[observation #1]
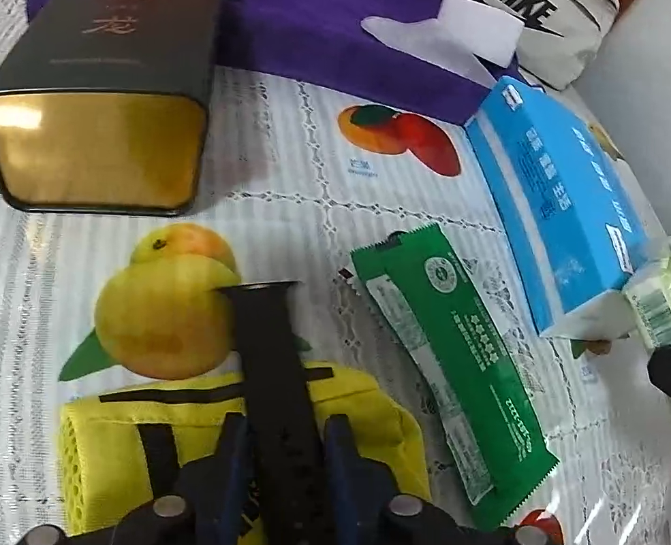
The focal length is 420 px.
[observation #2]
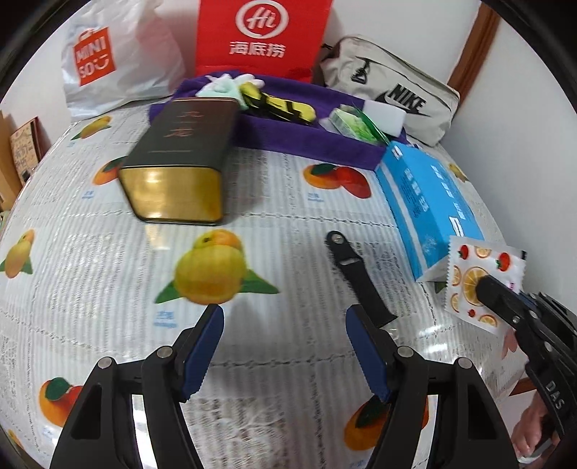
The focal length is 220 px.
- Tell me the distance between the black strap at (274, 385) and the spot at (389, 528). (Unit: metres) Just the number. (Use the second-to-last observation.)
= 0.063
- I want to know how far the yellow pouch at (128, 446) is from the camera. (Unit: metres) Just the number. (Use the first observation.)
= 0.089
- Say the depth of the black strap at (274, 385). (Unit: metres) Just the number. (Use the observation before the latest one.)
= 0.124
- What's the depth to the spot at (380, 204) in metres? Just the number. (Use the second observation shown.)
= 0.234
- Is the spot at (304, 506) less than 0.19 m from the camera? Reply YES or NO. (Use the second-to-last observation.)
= YES
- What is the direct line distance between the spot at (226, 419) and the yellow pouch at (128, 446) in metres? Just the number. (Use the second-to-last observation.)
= 0.029
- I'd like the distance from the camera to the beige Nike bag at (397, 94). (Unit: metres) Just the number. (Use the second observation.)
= 0.327
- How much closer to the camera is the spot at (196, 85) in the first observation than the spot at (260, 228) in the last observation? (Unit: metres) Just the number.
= 0.069
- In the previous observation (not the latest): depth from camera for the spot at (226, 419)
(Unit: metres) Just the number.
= 0.108
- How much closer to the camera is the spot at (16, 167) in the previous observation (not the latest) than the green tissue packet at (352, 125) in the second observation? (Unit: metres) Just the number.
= 0.150
